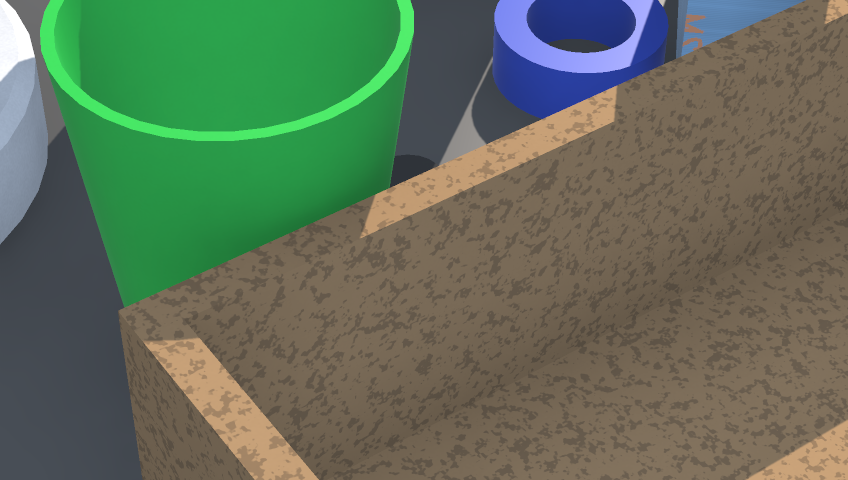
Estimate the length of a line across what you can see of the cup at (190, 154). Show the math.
True span ≈ 7.0 cm
Opposite edges: (75, 154), (394, 154)
Apparent span = 394 - 75 = 319 px
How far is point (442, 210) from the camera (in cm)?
40.9
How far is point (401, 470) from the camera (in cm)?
44.5
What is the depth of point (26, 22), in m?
0.578
